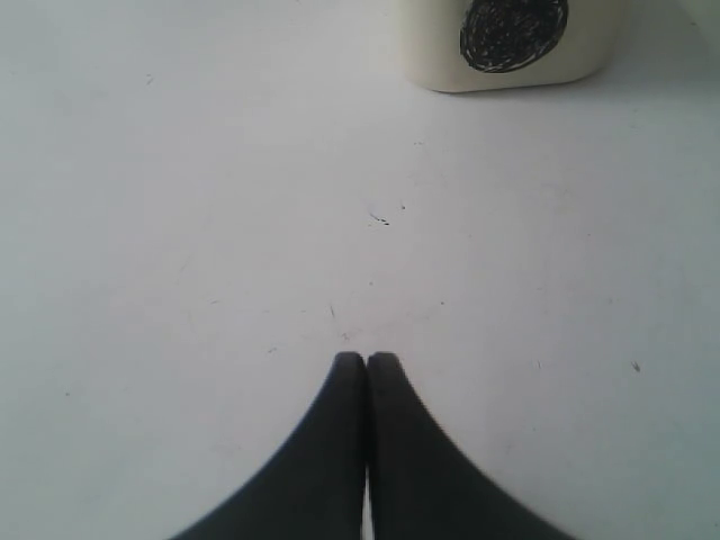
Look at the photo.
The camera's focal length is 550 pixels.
**Question:** Say which is nearer to the lens: the point at (205, 198) or the point at (192, 473).
**Answer:** The point at (192, 473)

**Question:** Give me the depth of the point at (713, 204).
**Answer:** About 0.315 meters

**Question:** Estimate depth: the point at (583, 183).
**Answer:** About 0.335 meters

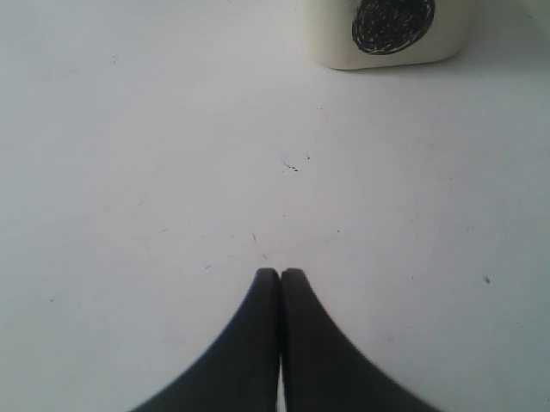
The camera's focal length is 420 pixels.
**Question:** Say which is nearer to the lens: the point at (465, 87) or the point at (426, 219).
**Answer:** The point at (426, 219)

**Question:** Give me the depth of the point at (465, 347).
**Answer:** About 0.224 meters

**Question:** Estimate depth: the point at (132, 95).
**Answer:** About 0.406 meters

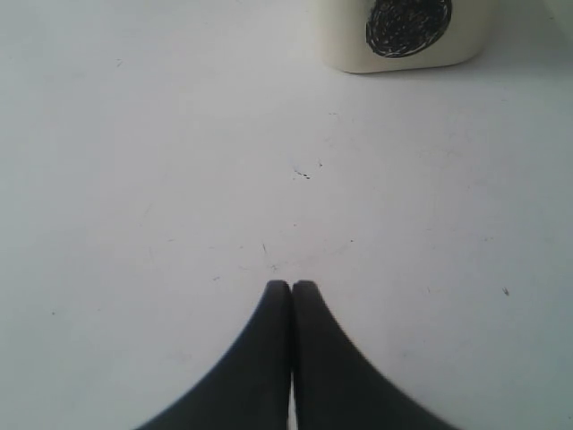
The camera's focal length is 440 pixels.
**Question:** Say which is nearer to the lens: the point at (216, 178) or the point at (258, 397).
**Answer:** The point at (258, 397)

**Question:** Give me the depth of the point at (475, 168).
**Answer:** About 0.317 meters

**Question:** Estimate depth: the point at (64, 179).
**Answer:** About 0.340 meters

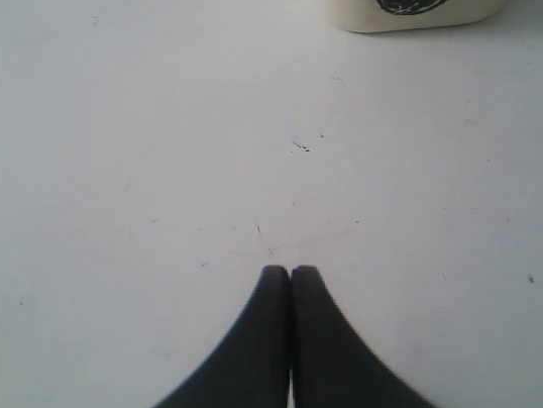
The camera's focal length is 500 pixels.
**Question:** Say which is nearer to the lens: the point at (305, 323) or the point at (305, 40).
**Answer:** The point at (305, 323)

**Question:** Give me the depth of the point at (95, 337).
**Answer:** About 0.249 meters

**Question:** Estimate depth: the point at (7, 399).
**Answer:** About 0.234 meters

